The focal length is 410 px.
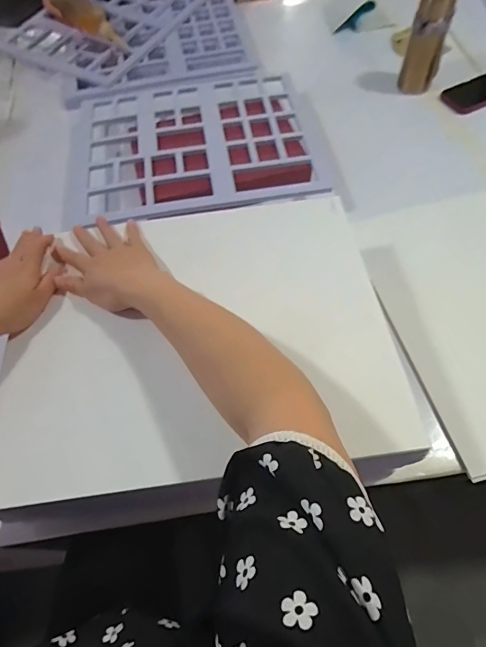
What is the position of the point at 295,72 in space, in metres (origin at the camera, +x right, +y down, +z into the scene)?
(0.151, -0.730, 1.181)

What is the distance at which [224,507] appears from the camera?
0.265 metres

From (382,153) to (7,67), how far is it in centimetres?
92.1

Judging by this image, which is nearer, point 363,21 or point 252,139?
point 252,139

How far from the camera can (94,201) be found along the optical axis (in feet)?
2.315

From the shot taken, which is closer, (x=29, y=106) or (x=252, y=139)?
(x=252, y=139)

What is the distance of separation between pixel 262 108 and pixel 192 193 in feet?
0.845

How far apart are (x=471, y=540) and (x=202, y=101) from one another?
4.051ft

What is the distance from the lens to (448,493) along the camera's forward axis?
110.8cm

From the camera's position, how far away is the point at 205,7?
1.058m

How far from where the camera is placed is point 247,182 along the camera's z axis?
686 millimetres

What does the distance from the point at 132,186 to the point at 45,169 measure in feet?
1.114

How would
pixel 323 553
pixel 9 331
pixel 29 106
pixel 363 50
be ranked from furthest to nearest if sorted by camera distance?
pixel 363 50 → pixel 29 106 → pixel 9 331 → pixel 323 553

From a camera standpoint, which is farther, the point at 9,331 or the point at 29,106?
the point at 29,106

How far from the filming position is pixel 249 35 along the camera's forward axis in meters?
1.173

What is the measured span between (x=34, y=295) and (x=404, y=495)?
1088mm

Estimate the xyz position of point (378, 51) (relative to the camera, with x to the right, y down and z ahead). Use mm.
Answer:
(336, -674, 1007)

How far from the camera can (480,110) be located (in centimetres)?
85.7

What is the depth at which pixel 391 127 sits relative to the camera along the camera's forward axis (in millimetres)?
860

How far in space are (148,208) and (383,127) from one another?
21.39 inches

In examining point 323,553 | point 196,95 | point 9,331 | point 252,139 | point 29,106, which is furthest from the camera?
point 29,106

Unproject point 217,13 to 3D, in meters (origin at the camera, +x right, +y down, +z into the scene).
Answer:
(-0.066, -0.800, 1.048)

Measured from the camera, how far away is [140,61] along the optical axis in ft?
3.086
